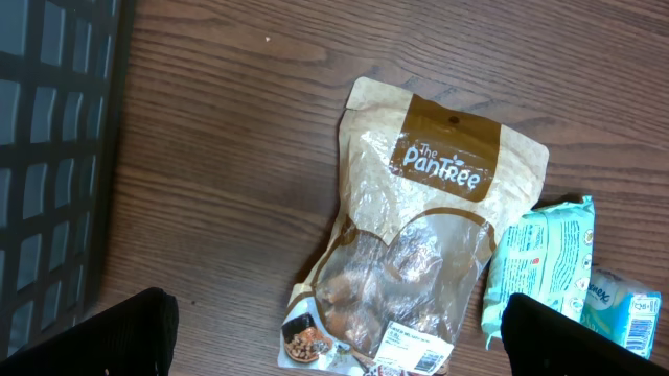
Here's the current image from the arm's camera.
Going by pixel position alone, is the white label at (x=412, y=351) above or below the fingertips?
The white label at (x=412, y=351) appears below the fingertips in the image.
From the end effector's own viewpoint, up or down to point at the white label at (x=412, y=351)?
Needs to go down.
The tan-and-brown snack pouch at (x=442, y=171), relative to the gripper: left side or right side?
The answer is right.
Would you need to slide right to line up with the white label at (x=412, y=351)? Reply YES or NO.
YES.
